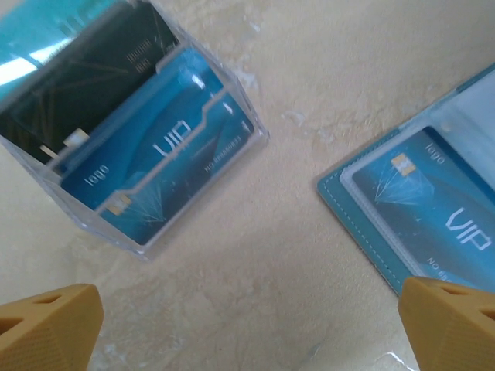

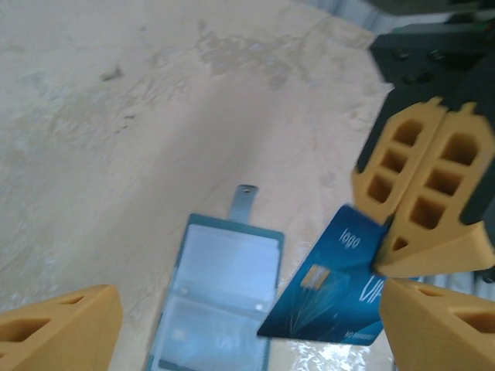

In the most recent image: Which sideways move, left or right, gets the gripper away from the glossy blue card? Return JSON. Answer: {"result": "left"}
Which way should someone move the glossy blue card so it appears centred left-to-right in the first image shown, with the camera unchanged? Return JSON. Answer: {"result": "right"}
